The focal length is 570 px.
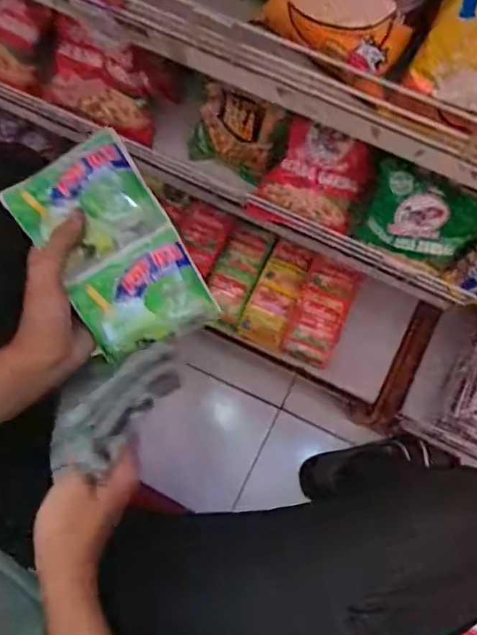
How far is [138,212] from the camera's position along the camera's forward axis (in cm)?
43.7

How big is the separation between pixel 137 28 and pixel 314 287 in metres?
0.476

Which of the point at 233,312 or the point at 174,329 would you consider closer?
the point at 174,329

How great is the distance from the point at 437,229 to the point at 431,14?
254mm

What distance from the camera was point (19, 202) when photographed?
429 mm

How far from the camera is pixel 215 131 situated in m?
0.652

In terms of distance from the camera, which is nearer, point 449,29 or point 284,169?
point 449,29

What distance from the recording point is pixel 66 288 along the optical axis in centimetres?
43.3

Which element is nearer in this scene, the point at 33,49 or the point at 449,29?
the point at 449,29

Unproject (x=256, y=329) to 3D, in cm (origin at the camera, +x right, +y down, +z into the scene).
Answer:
(2.8, 1.8, 90.9)

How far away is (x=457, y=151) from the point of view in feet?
1.470

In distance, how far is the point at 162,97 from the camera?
26.31 inches

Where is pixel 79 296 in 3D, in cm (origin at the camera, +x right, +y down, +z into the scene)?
(-12.1, -1.6, 43.6)

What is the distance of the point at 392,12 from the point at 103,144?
0.227 metres

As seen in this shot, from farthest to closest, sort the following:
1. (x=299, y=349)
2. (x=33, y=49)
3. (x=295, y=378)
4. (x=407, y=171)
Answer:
1. (x=295, y=378)
2. (x=299, y=349)
3. (x=33, y=49)
4. (x=407, y=171)

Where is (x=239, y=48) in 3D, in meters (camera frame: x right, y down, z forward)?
(0.001, -0.213, 0.458)

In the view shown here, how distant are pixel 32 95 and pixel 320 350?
0.521 meters

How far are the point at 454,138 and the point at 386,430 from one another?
2.024 feet

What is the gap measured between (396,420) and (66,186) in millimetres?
686

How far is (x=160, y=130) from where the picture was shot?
0.698 metres

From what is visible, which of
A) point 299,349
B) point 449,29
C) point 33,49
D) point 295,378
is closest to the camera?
point 449,29

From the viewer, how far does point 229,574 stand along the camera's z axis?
480 millimetres

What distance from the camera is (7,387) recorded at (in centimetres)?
43.7
